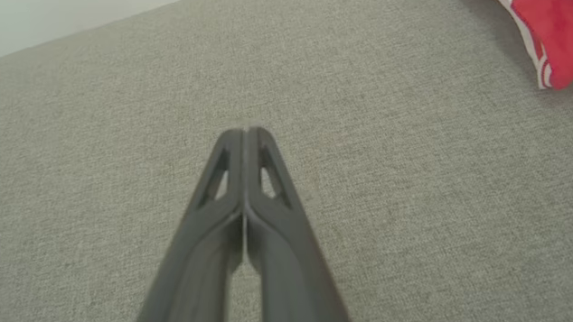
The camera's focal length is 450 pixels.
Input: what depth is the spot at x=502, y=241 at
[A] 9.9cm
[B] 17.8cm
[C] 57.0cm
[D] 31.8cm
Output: B
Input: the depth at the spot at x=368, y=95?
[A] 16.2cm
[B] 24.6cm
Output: B
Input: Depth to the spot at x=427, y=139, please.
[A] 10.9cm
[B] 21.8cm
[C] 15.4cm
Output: B
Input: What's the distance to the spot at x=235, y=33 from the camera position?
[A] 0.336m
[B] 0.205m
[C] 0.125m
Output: A
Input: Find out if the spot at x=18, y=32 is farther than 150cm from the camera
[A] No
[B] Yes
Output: A
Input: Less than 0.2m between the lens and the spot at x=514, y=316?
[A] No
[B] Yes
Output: B
